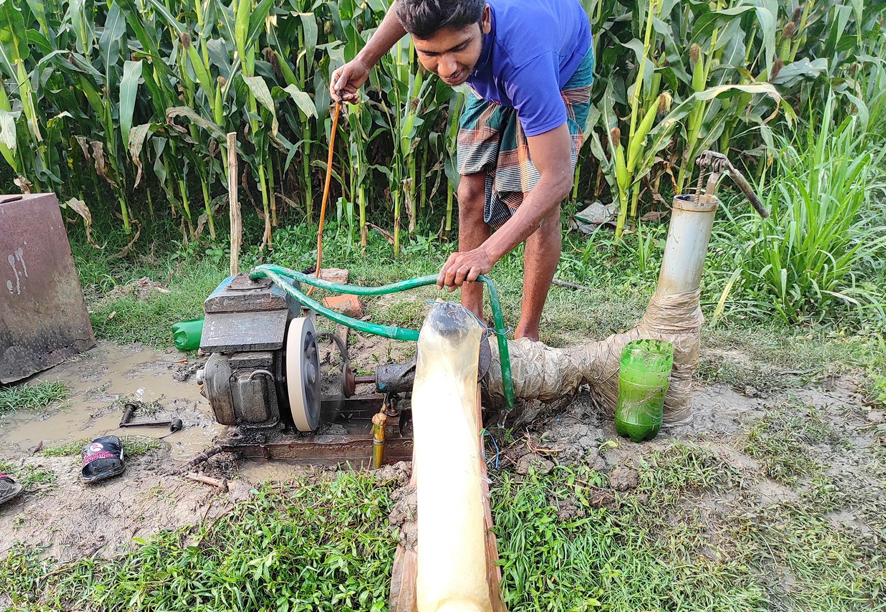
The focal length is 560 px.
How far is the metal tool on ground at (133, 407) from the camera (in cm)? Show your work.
Opposite edges: (122, 415), (182, 421)
Actual size ≈ 30.6 cm
Size in the image = √((182 - 122)² + (421 - 415)²) = 60 px
Distance = focal length × actual size / size in the image = 560 × 30.6 / 60 = 285.6 cm
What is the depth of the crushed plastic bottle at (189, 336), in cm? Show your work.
Opposite edges: (187, 320), (187, 350)
Actual size ≈ 18.9 cm
Size in the image = 350 - 320 = 30 px
Distance = focal length × actual size / size in the image = 560 × 18.9 / 30 = 352.8 cm
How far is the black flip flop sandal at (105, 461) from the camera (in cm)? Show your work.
Opposite edges: (103, 436), (103, 479)
Actual size ≈ 18.2 cm
Size in the image = 479 - 436 = 43 px
Distance = focal length × actual size / size in the image = 560 × 18.2 / 43 = 237.0 cm
